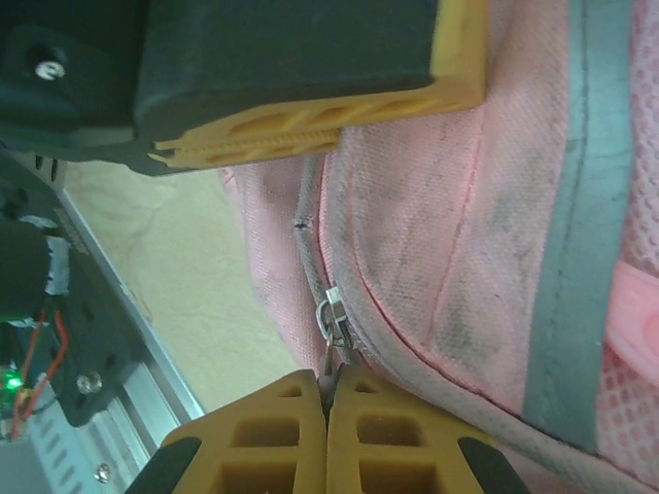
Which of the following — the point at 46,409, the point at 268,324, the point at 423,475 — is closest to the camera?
the point at 423,475

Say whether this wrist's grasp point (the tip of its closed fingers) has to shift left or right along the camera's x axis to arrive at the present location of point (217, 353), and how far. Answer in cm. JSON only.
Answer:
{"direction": "left", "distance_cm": 5.7}

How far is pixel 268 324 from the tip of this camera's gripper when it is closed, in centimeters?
9.8

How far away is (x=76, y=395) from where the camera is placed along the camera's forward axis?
23.7 centimetres

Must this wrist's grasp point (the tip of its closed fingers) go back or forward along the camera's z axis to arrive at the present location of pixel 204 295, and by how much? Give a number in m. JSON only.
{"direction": "forward", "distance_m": 0.111}

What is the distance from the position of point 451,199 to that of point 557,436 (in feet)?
0.155

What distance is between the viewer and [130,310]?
0.756 feet

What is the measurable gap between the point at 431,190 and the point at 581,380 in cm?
4.3

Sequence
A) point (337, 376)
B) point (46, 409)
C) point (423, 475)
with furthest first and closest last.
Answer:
point (46, 409) > point (337, 376) > point (423, 475)

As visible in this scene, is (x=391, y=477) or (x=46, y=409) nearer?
(x=391, y=477)

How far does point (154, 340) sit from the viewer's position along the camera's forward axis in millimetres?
219

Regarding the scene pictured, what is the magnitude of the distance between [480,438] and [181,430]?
1.91 inches

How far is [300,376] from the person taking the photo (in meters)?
0.086

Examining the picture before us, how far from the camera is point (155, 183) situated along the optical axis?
229 mm

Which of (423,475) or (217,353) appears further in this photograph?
(217,353)

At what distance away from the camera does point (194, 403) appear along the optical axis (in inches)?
7.98

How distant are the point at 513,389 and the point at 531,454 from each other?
1.1 centimetres

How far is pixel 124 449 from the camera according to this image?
0.223 m

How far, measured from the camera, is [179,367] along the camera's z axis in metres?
0.210

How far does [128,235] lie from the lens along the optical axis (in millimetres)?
235

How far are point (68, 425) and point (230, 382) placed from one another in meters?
0.134

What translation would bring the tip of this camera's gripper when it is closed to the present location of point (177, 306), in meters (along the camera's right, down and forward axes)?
(-0.083, -0.004, 0.119)

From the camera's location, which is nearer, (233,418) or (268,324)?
(233,418)

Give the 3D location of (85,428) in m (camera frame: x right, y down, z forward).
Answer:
(-0.148, 0.110, 0.239)

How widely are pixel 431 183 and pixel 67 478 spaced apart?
0.286 meters

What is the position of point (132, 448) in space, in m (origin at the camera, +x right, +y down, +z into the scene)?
(-0.111, 0.112, 0.221)

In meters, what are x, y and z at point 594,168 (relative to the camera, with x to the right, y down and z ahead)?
(0.044, -0.013, 0.067)
